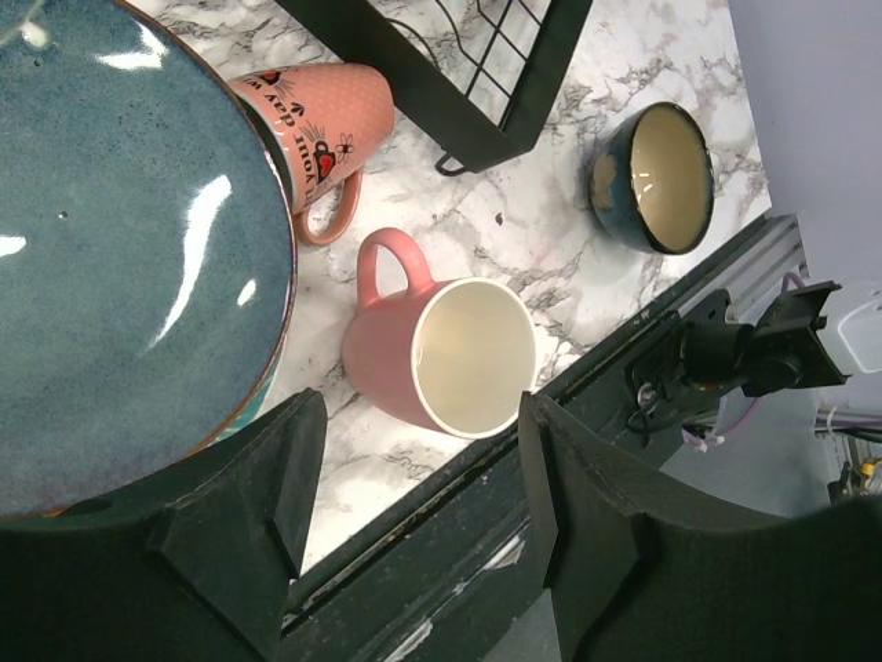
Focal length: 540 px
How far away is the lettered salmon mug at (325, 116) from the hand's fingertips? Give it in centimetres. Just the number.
17.9
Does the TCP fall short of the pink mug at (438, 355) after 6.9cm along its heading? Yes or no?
Yes.
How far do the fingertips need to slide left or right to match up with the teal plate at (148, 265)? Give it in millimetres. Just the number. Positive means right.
-128
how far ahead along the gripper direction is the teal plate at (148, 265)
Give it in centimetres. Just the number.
10.0
